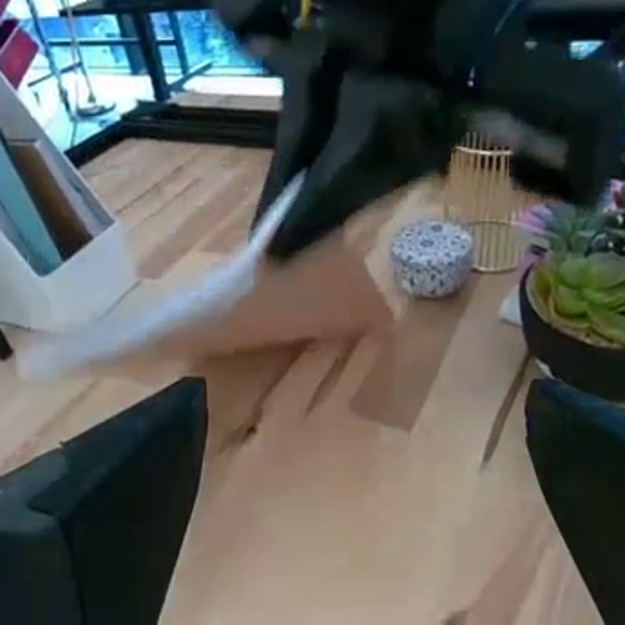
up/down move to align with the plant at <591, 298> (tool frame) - down by 0.051 metres
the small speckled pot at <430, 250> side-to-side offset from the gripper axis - right by 0.091 metres
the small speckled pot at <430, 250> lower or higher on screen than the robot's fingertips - higher
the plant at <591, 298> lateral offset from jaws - right by 0.151 metres
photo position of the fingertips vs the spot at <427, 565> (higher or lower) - higher
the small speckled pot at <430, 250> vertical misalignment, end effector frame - down by 0.059 metres
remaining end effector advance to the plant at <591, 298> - 0.208 metres
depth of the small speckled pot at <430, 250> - 0.450 metres
